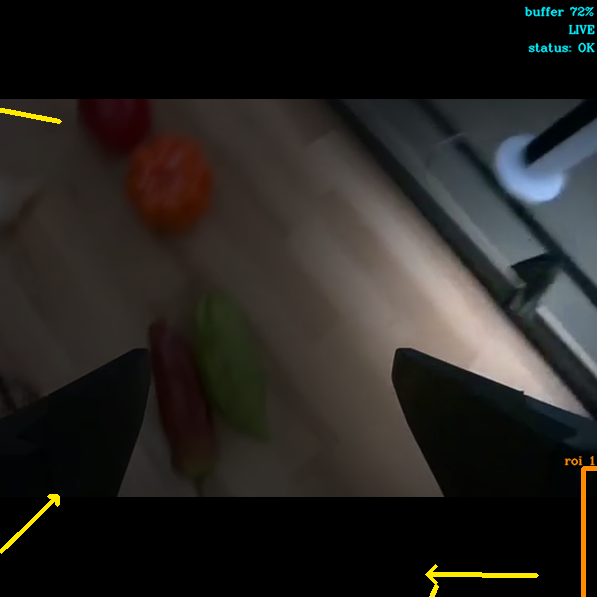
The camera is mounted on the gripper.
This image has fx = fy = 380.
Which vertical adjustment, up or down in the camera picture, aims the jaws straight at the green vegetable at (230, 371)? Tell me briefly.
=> Looks like down.
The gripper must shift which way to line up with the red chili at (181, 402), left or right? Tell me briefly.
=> It's left for the red chili at (181, 402).
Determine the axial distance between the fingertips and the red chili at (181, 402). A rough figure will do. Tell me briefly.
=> Estimated 6 inches.
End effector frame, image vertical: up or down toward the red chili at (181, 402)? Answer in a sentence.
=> It has to go down to point at the red chili at (181, 402).
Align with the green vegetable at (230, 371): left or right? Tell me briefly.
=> Looks like left.
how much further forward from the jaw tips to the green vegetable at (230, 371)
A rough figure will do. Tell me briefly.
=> It's 6 inches.
